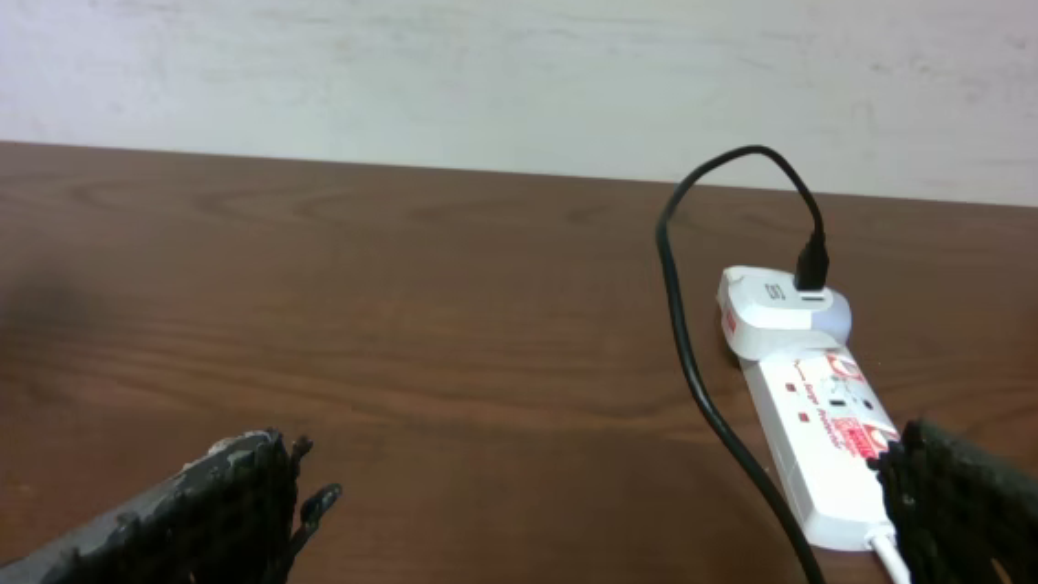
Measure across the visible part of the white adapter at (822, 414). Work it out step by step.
Actual span ~ 15.9 cm
Opposite edges: (768, 269), (872, 547)
Span in the image = sqrt((872 - 768)**2 + (547 - 269)**2) = 297 px
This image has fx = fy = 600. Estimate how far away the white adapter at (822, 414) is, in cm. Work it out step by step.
Depth = focal length * actual span / span in the image = 600 * 15.9 / 297 = 32.1 cm
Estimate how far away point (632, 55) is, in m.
0.564
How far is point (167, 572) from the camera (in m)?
0.064
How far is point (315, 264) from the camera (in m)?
0.453
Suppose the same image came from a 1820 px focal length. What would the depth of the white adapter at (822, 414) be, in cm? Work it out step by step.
Depth = focal length * actual span / span in the image = 1820 * 15.9 / 297 = 97.4 cm
